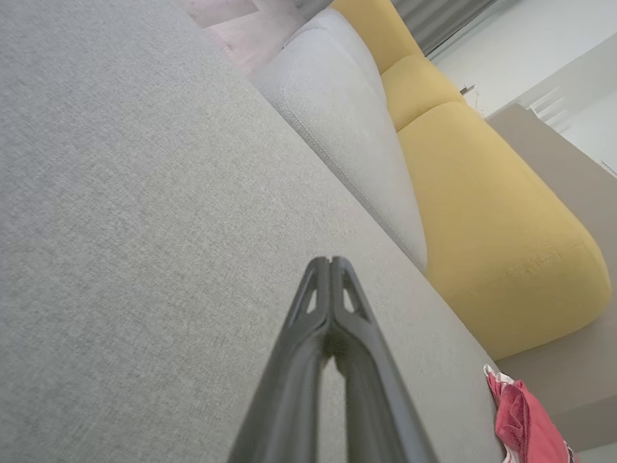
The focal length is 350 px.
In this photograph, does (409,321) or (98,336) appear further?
(409,321)

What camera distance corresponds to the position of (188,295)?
0.204 m

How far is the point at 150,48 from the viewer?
305 millimetres

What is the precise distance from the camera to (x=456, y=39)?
10.212ft

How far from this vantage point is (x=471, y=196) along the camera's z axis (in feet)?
3.229

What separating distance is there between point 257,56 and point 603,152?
1.664 metres

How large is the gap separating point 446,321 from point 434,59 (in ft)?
10.622

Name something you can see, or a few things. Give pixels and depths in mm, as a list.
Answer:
- garment [528,429]: 441 mm

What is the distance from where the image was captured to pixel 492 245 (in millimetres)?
810

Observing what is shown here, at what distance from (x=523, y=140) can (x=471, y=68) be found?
3.930 ft

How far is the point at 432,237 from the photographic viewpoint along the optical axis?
972mm

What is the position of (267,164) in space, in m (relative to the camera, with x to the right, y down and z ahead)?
(-0.040, -0.065, 0.344)

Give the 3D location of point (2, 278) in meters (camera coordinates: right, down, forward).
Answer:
(-0.126, 0.019, 0.145)

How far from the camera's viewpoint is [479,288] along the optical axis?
78.7 cm

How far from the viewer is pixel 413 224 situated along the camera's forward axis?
33.25 inches

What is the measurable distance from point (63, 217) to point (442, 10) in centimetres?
385.2

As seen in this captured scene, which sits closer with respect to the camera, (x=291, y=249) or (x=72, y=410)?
(x=72, y=410)

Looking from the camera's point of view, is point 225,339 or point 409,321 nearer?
point 225,339
